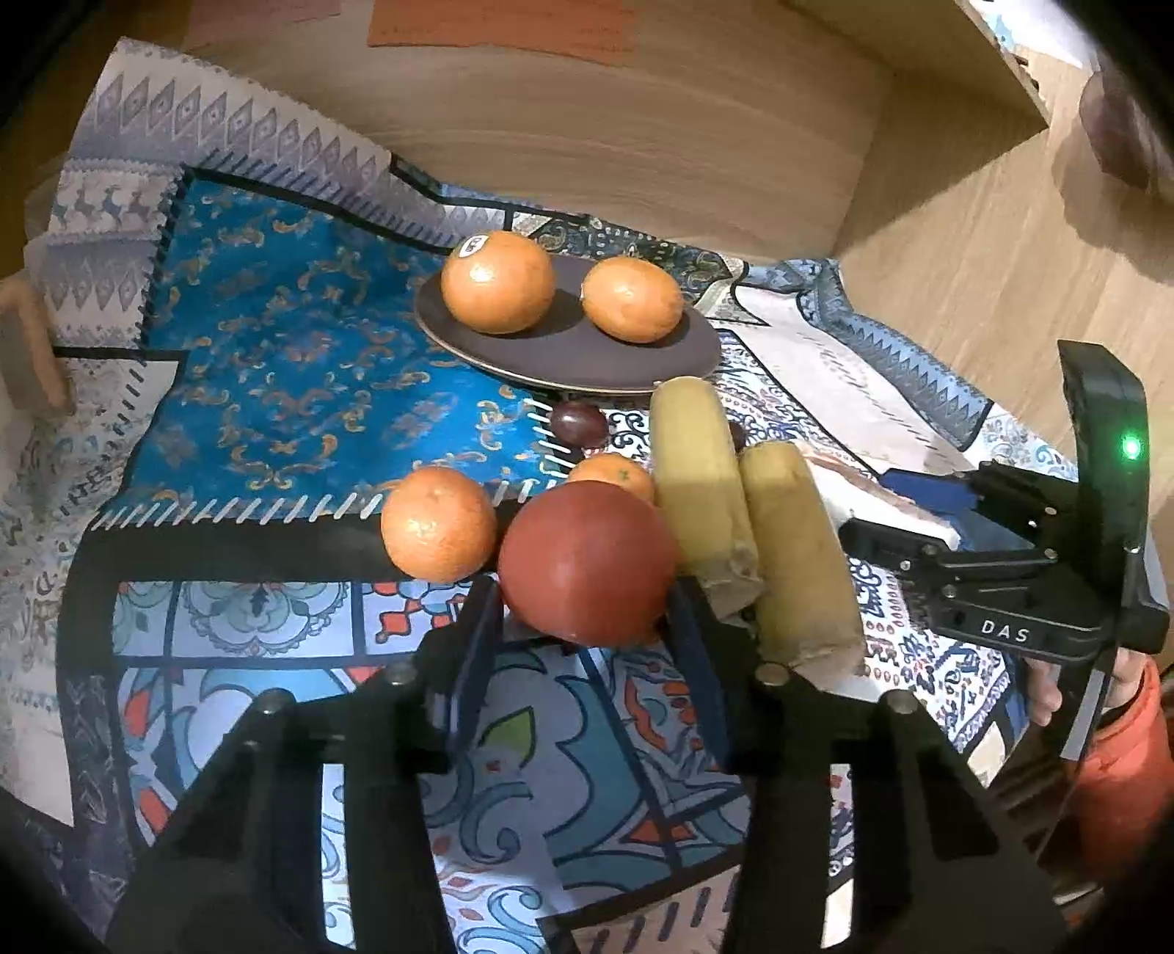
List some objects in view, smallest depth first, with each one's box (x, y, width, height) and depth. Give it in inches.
yellow-green cylindrical object: [740, 441, 125, 247]; 4.6 in
orange fruit: [380, 466, 117, 118]; 4.8 in
yellow-green cylindrical object: [650, 376, 112, 243]; 5.7 in
orange fruit: [567, 452, 88, 51]; 6.2 in
dark red grape: [550, 401, 59, 47]; 7.9 in
patterned blue cloth: [112, 179, 432, 340]; 7.9 in
orange fruit: [440, 230, 115, 105]; 8.7 in
orange fruit: [580, 256, 104, 87]; 9.8 in
dark brown plate: [415, 255, 306, 140]; 10.0 in
patterned blue cloth: [749, 260, 243, 190]; 12.8 in

